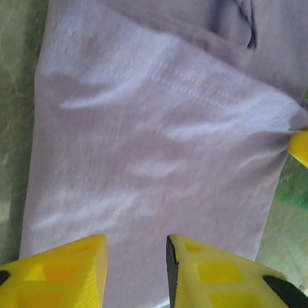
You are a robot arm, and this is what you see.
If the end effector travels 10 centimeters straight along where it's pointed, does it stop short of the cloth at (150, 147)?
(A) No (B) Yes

A

